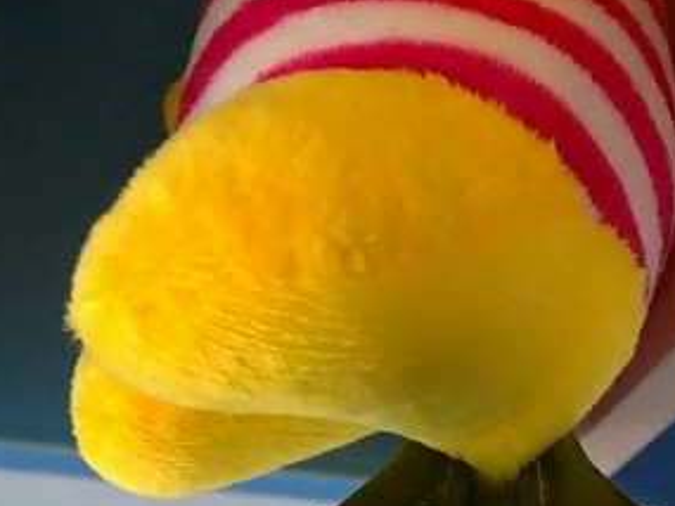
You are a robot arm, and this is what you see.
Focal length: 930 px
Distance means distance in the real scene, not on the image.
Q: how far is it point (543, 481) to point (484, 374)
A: Approximately 0.6 inches.
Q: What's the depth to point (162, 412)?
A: Depth: 4.0 inches.
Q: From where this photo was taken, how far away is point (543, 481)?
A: The camera is 3.9 inches from point (543, 481).
